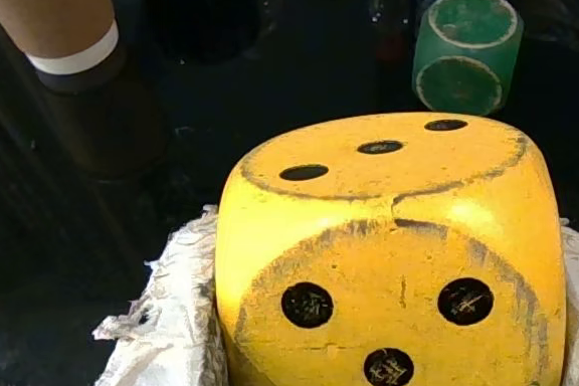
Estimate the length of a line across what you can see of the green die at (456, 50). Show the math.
Physical span: about 5.2 cm
Endpoints: (415, 43), (516, 61)
Span in the image = sqrt((516 - 415)^2 + (61 - 43)^2) = 103 px
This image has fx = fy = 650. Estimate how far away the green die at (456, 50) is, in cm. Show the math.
Distance = focal length * physical span / span in the image = 650 * 5.2 / 103 = 32.8 cm
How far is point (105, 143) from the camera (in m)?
0.36
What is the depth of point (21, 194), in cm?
35.1
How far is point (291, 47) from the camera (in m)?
0.40
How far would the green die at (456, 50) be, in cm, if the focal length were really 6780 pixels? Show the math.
Distance = focal length * physical span / span in the image = 6780 * 5.2 / 103 = 342.3 cm
